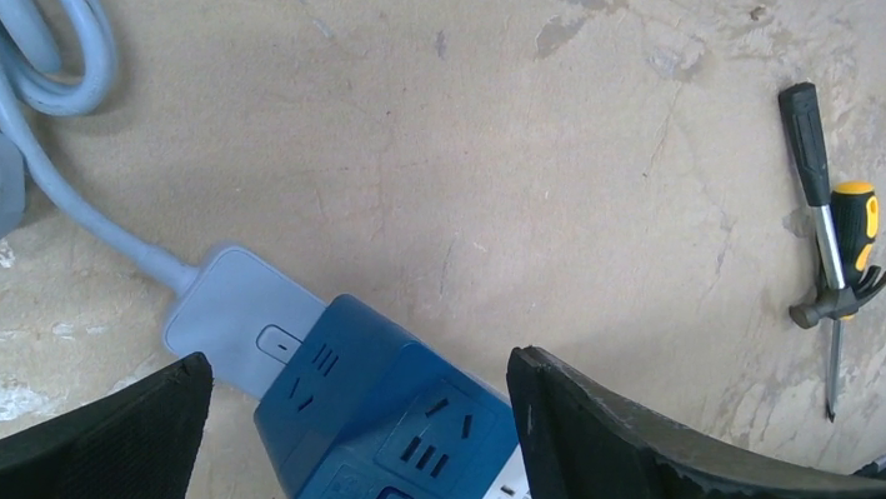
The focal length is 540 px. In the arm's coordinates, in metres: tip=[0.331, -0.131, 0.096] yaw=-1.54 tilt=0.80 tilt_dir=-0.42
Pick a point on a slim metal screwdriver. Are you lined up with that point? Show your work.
Slim metal screwdriver: at (852, 218)
Where the gripper would land if lowered straight down: (328, 325)
Gap right in the picture ≈ 0.373 m
Gap up in the picture ≈ 0.030 m
Picture right, in the arm's axes = (cos(yaw), sin(yaw)) = (cos(-1.54), sin(-1.54)) = (0.031, -1.000)
Picture up, in the arm's axes = (-sin(yaw), cos(yaw)) = (1.000, 0.031)
Move = gap right × picture right + gap up × picture up = 0.373 × (0.031, -1.000) + 0.030 × (1.000, 0.031) = (0.042, -0.372) m
New position = tip + move = (0.331, -0.131) + (0.042, -0.372) = (0.373, -0.503) m
Length of the move = √(0.042² + (-0.372)²) = 0.374 m
Lined up (within 0.02 m)? 0.374 ≥ 0.02, so no
